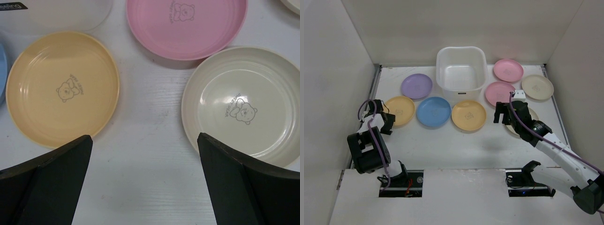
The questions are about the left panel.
does the gripper need to shift left to line up with the cream plate @ 243,105
(yes/no)
no
For alignment with the pink plate @ 187,23, would you move the gripper left or right? Answer in a sentence.
The pink plate @ 187,23 is positioned to the gripper's right.
Along the approach direction, how far must the gripper still advance to reach the pink plate @ 187,23? Answer in a sentence.
Along the gripper's pointing direction, the pink plate @ 187,23 lies ahead of the fingertips by 24.7 cm.
Tell me how far into the scene the cream plate @ 243,105 sits, measured from the camera. Answer in a sentence.
The cream plate @ 243,105 lies at roughly 30.0 cm from the camera.
